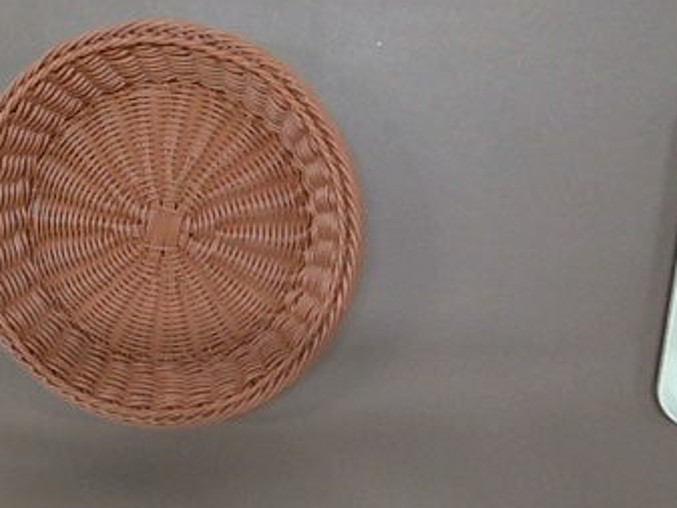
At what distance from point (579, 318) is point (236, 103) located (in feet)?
1.037

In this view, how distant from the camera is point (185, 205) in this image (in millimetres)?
597

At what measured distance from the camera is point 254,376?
0.582m

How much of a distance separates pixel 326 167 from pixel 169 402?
21.2cm

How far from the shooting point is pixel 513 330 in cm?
63.1

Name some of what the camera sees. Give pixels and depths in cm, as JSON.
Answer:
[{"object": "reddish-brown wicker basket", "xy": [157, 219], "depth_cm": 59.7}]

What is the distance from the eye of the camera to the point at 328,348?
24.59 inches

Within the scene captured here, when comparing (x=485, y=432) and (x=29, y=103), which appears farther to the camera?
(x=485, y=432)

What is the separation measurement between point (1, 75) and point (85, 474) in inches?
12.97

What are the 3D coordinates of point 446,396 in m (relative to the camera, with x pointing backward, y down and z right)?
(-0.635, 0.116, 0.086)

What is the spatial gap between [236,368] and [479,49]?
0.302 metres

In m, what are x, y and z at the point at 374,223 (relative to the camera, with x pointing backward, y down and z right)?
(-0.614, -0.023, 0.027)

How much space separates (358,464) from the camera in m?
0.638

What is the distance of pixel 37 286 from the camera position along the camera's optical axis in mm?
593

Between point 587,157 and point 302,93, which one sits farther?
point 587,157

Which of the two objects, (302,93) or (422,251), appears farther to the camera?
(422,251)

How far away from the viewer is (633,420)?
2.118 feet

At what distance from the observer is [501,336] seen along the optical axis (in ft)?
2.072
